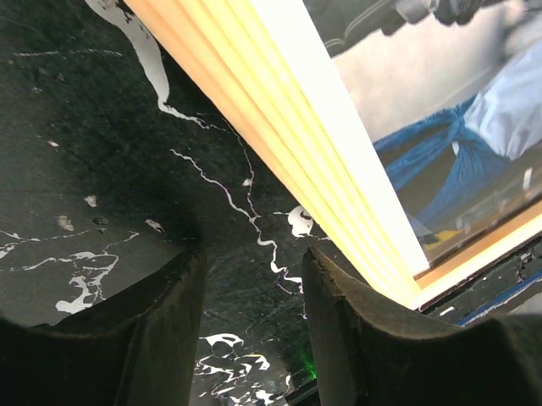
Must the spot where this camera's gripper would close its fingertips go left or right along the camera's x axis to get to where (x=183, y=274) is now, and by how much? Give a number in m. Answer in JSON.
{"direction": "left", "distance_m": 0.018}

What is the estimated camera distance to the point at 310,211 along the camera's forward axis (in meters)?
0.141

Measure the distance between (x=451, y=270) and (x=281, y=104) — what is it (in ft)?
0.553

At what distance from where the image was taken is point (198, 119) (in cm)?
11.1

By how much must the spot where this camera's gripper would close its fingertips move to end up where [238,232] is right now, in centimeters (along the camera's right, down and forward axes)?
(-0.6, -0.7, 0.1)

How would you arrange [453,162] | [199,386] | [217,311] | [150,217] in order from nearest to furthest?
[150,217]
[453,162]
[217,311]
[199,386]

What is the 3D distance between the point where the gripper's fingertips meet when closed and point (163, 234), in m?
0.036

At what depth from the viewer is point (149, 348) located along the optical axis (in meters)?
0.072

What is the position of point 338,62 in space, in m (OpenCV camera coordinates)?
(0.019, -0.040, 0.106)

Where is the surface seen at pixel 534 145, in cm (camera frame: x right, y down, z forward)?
(12.1, -2.6, 17.0)

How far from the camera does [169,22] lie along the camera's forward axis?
84 mm

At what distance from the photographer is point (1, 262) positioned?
11.5 cm

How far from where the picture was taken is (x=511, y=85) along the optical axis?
0.139 m

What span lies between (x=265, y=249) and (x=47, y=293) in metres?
0.087

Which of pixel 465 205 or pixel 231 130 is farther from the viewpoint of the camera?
pixel 465 205

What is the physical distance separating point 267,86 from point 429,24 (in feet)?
0.172

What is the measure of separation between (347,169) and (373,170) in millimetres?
12

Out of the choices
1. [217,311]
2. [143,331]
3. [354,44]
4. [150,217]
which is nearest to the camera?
[143,331]

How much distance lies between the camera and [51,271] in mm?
125

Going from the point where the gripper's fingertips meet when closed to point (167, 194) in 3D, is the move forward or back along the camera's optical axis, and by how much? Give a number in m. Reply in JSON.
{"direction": "back", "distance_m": 0.025}

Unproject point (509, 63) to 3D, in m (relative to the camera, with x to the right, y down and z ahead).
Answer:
(0.084, -0.049, 0.131)

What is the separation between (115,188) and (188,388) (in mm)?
67

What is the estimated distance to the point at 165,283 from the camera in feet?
0.319

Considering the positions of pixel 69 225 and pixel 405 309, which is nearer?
pixel 405 309

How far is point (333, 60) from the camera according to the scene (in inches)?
4.12

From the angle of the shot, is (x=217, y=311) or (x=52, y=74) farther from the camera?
(x=217, y=311)

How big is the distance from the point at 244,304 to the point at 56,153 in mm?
118
